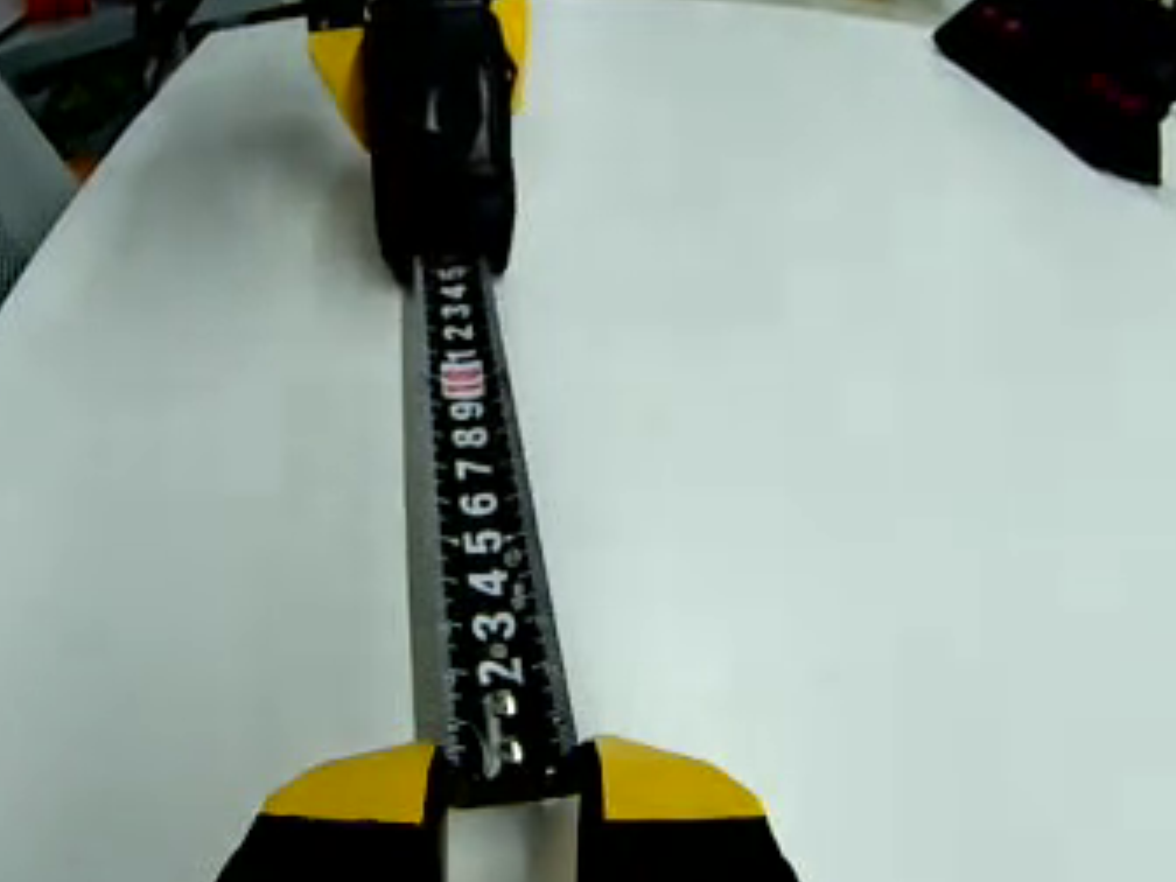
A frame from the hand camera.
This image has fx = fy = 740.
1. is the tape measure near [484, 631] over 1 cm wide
Yes.
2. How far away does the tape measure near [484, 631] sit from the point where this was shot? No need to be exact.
About 14 cm.
